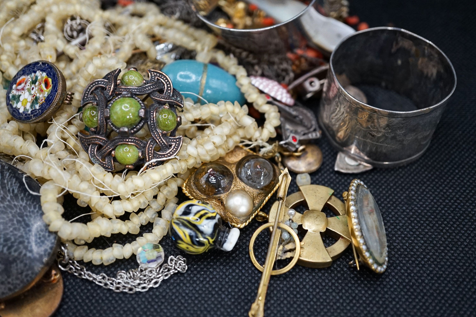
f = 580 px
more distant: the celtic knot brooch at x=130, y=119 or the turquoise egg bead at x=203, y=81 = turquoise egg bead
range to the brass circular ring at x=295, y=253 (cm) = 19.2
pixel x=221, y=87 z-depth (cm) = 22.4
pixel x=380, y=172 camera range (cm) = 22.6
